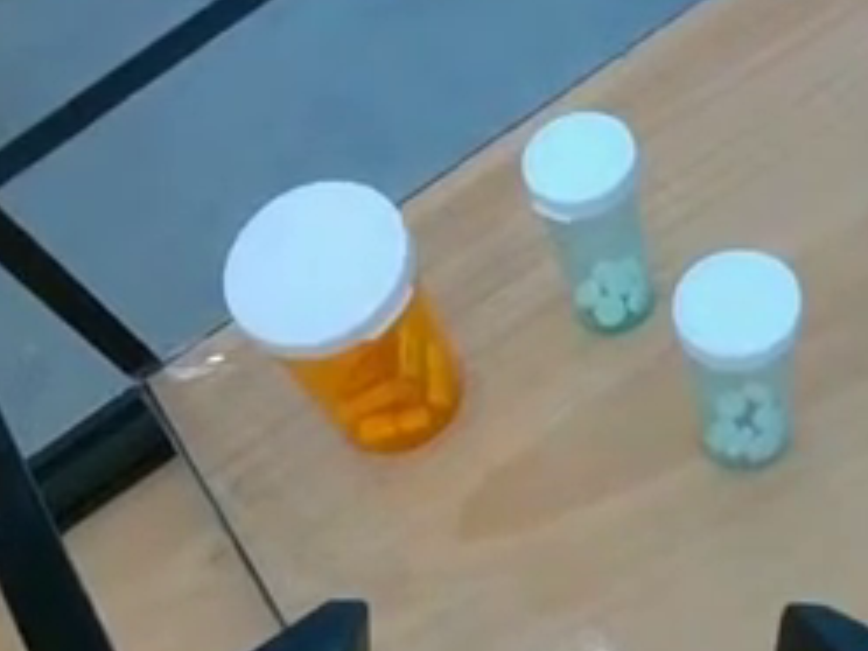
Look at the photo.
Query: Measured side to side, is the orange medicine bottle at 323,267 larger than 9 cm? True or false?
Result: false
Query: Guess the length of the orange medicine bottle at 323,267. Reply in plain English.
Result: About 7.4 cm.
